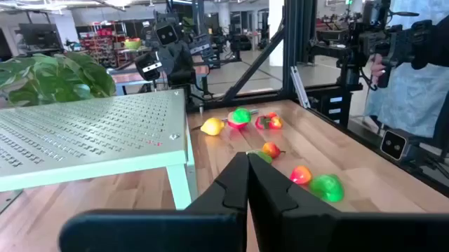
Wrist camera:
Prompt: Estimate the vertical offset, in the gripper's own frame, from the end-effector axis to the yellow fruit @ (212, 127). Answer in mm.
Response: 117 millimeters down

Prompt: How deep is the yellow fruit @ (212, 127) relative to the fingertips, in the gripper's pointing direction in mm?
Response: 385 millimeters

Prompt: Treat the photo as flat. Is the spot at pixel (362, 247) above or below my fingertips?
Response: Below

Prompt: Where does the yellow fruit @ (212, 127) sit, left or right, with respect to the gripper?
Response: Left

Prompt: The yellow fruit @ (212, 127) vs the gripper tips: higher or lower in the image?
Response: Higher

